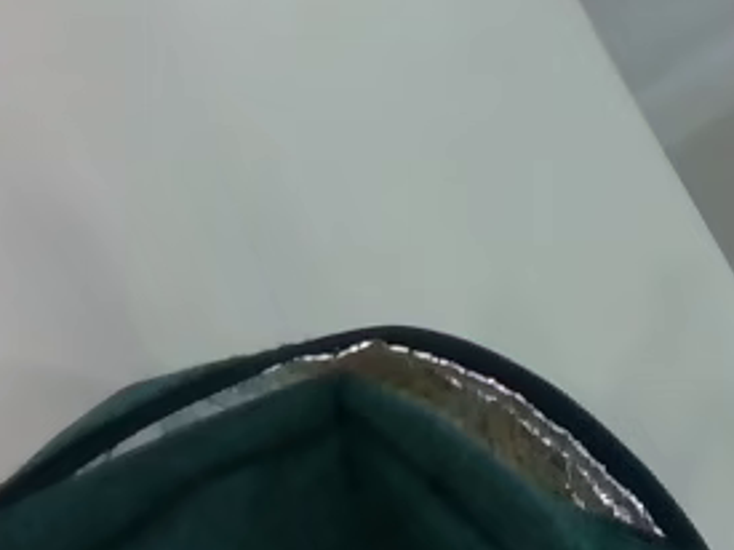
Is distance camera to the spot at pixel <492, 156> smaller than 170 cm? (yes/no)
Yes.
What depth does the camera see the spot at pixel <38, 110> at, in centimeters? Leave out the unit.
46.7
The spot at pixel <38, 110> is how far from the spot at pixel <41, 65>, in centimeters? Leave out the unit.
1.9
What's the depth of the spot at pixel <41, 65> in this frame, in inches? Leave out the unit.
18.8
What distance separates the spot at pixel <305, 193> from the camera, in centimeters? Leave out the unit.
55.9
